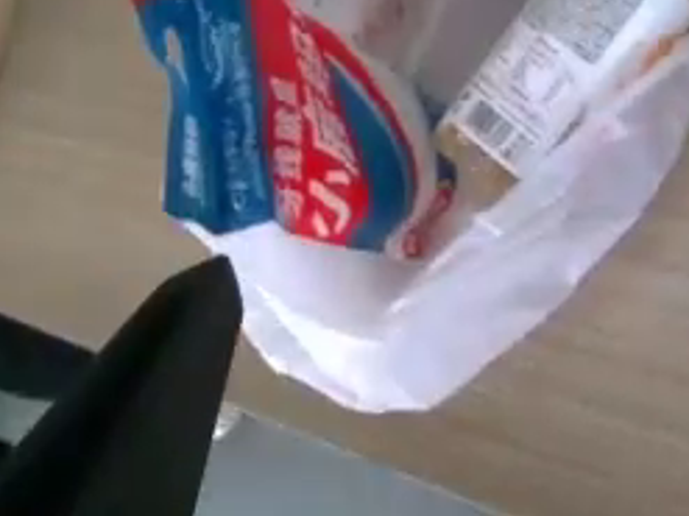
1. what is distance between pixel (489,171) and pixel (601,336)
Report lengths in inches. A rough figure will do.
4
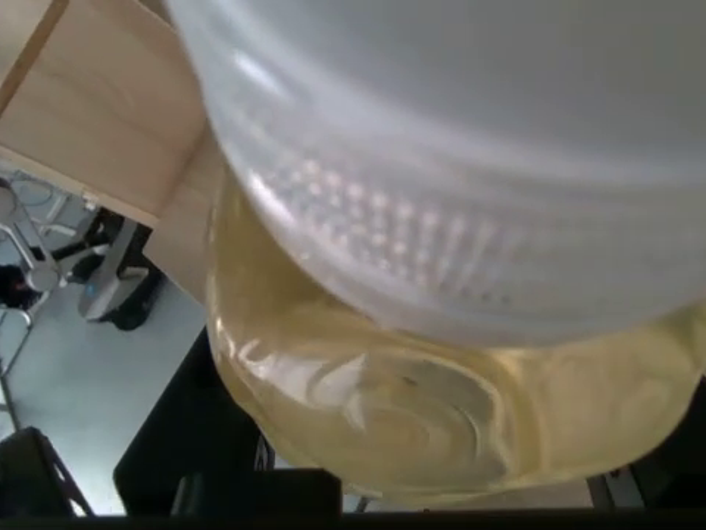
2. what is distance between pixel (100,477) and pixel (8,342)
Report lengths in inches. A rough figure will do.
53
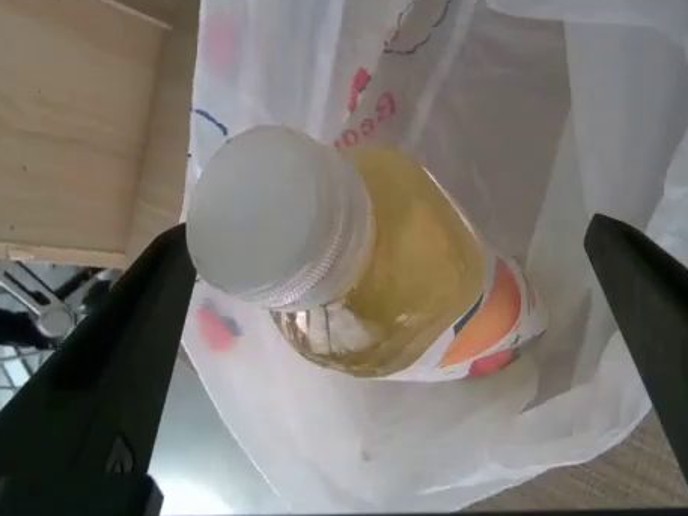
3. what is distance between pixel (384,95) and pixel (499,181)
Report lengths in inches. A rough figure will do.
3
